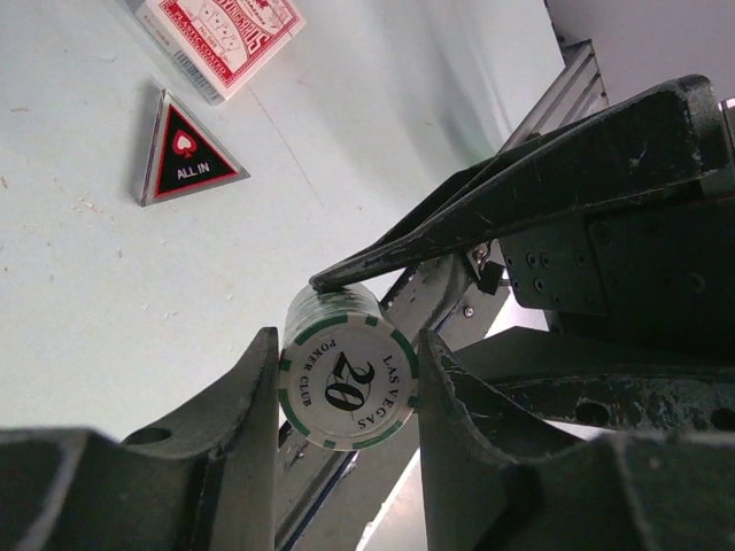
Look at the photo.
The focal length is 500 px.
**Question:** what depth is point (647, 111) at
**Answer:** 11.0cm, roughly.

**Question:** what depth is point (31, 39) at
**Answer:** 24.5cm, roughly.

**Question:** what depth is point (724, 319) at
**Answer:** 12.3cm, roughly.

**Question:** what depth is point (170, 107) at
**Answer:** 28.6cm, roughly.

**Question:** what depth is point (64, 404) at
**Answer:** 25.6cm, roughly.

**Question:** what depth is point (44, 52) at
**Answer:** 24.8cm, roughly.

